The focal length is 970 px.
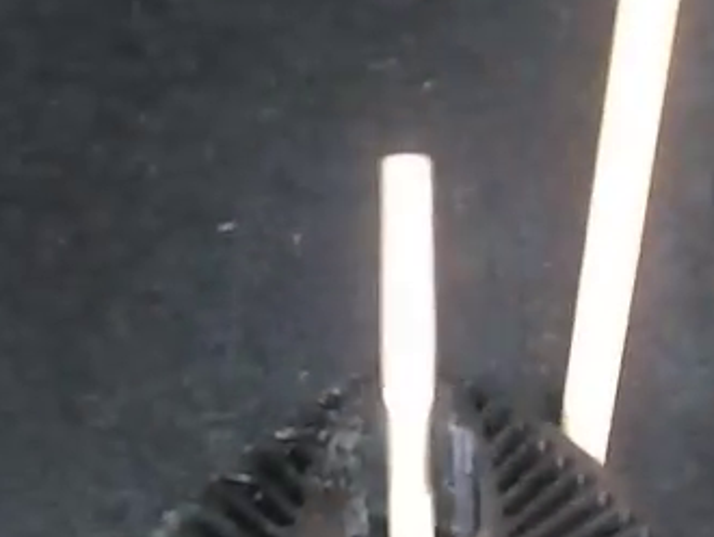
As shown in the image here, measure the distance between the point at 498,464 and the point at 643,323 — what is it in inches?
0.90

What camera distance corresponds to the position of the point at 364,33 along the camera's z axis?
3.83 inches

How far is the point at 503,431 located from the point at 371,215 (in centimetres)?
3.0

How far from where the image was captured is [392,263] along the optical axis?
108 millimetres

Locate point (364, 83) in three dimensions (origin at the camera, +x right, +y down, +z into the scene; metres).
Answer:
(0.001, -0.019, 0.099)

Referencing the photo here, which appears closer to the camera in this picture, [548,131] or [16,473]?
[548,131]

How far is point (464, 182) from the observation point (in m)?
0.10

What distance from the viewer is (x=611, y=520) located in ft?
0.32

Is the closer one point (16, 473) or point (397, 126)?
point (397, 126)

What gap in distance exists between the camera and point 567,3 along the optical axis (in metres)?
0.09

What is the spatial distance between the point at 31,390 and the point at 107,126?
0.03 meters

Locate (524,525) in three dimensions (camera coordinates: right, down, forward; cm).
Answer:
(1.7, 2.7, 9.9)

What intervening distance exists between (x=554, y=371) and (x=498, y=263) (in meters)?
0.02

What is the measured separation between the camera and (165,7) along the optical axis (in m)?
0.10

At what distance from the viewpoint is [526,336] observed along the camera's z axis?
4.33 inches

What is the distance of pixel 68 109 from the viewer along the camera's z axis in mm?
104

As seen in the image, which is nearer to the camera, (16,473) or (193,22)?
(193,22)

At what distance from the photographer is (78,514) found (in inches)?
4.94

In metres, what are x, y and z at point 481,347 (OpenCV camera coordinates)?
(0.014, 0.009, 0.111)
